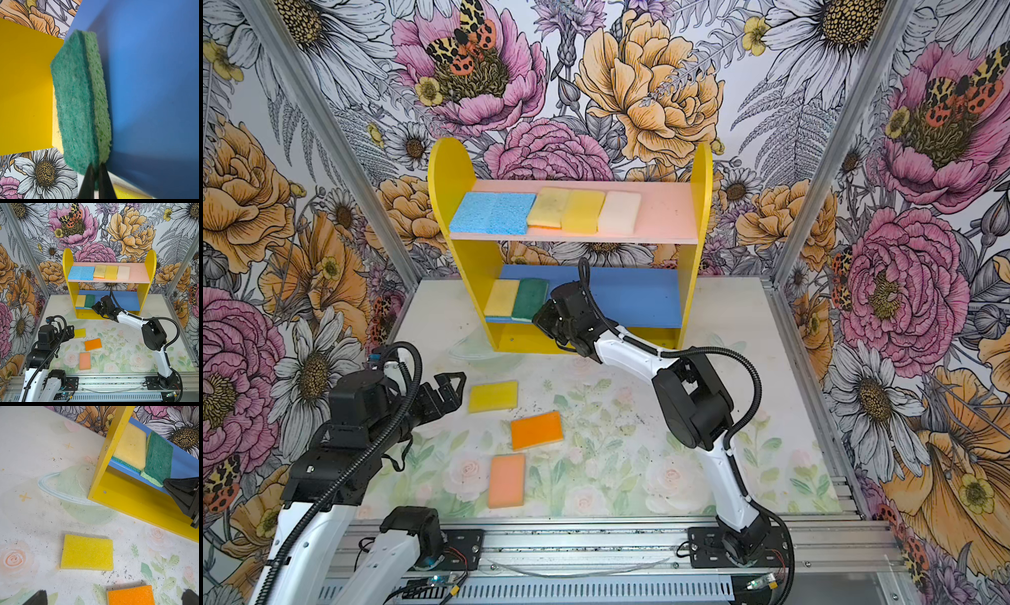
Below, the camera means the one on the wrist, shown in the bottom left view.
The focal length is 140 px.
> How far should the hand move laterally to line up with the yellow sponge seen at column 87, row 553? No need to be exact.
It comes to 60mm left.
